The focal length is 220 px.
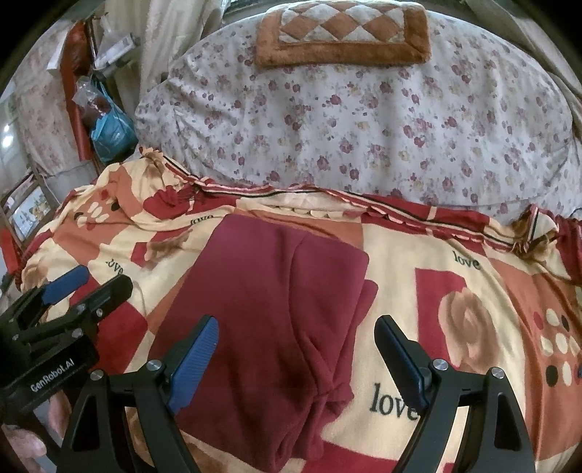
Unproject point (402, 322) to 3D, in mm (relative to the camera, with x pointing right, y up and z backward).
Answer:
(125, -74, -226)

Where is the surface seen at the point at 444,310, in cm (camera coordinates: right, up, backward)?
(18.5, -6.4, -22.3)

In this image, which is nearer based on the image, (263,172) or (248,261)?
(248,261)

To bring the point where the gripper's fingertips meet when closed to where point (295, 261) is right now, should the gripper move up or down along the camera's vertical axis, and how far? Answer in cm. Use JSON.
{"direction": "up", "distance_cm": 3.3}

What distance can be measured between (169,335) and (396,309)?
24.8 cm

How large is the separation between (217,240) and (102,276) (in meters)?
0.301

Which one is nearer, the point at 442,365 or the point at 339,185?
the point at 442,365

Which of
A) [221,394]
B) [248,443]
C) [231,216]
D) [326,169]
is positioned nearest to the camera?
[248,443]

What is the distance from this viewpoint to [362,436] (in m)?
0.145

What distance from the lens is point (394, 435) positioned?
0.140 meters

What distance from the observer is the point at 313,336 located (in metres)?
0.167

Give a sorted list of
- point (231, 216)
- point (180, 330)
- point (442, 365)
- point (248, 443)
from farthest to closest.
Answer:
1. point (231, 216)
2. point (180, 330)
3. point (248, 443)
4. point (442, 365)

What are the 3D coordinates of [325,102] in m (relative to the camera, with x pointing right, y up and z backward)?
(0.068, 0.325, -0.384)

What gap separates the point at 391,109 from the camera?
0.346 metres

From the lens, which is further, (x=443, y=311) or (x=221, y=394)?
(x=443, y=311)

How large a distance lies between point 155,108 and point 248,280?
0.755 m

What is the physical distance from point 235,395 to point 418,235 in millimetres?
367

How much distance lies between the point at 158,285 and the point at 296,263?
0.734 feet

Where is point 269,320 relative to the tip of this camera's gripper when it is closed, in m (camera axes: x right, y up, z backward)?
(-0.020, -0.016, -0.053)

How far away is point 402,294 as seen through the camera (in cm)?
25.8

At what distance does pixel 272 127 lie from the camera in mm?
448

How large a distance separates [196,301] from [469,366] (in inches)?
11.64

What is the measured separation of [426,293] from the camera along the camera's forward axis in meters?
0.251

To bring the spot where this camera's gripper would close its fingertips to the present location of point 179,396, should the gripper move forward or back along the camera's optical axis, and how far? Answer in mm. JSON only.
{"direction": "back", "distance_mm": 66}

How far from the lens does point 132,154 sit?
788 millimetres

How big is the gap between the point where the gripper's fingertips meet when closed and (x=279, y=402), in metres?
0.071

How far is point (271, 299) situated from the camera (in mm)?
197
